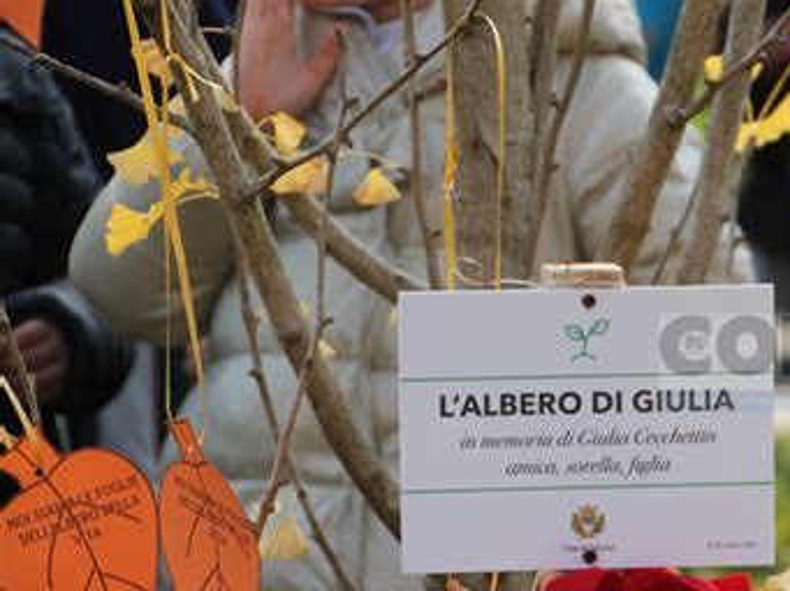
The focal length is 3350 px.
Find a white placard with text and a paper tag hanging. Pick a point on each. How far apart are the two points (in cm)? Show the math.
White placard with text: at (589, 429), depth ≈ 184.2 cm
Paper tag hanging: at (209, 557), depth ≈ 187.1 cm
Difference across the image ≈ 22.4 cm
Depth difference = 187.1 - 184.2 = 2.9 cm
Distance = √(difference across the image² + depth difference²) = √(22.4² + 2.9²) = 22.6 cm
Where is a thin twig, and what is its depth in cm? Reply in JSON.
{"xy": [320, 297], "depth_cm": 193.6}
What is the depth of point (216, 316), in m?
2.595
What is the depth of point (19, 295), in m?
2.785
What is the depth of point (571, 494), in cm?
184.4
